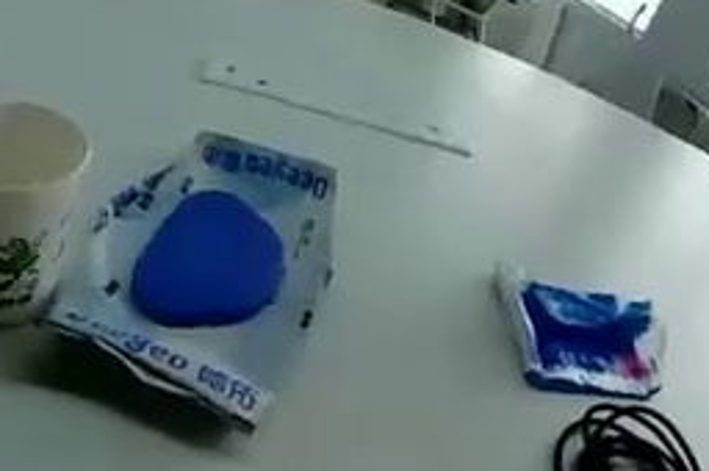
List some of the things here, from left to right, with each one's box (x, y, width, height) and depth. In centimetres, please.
blue and white packet: [39, 133, 299, 299]; 25.4 cm
blue oval object: [130, 191, 155, 136]; 30.3 cm
white ruler: [199, 58, 275, 100]; 55.7 cm
blue and white packet: [493, 263, 172, 136]; 38.8 cm

